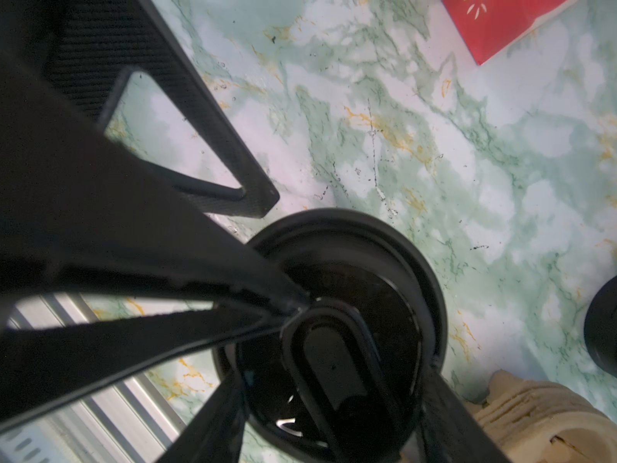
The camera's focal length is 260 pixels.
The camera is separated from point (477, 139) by 0.185 m.
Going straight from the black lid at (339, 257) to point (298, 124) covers 0.141 m.
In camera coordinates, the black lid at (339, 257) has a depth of 0.080 m.
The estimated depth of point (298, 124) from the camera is 0.193 m.
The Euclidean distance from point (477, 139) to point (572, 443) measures 0.206 m.
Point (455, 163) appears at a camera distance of 0.189 m.
